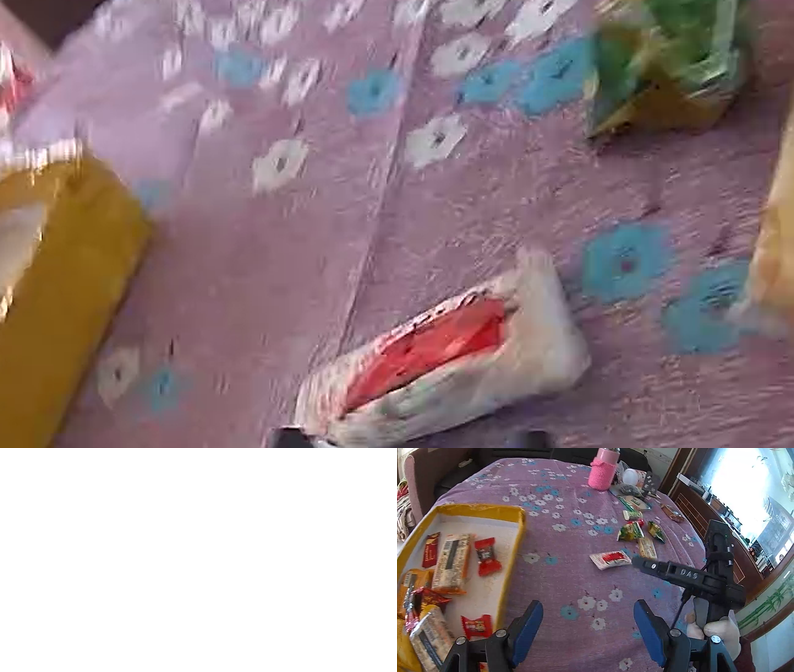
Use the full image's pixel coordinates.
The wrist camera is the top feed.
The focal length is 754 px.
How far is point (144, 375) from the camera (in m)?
0.24
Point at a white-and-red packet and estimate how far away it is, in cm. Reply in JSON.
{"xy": [449, 365], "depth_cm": 15.0}
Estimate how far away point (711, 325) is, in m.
0.14
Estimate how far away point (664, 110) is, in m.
0.16
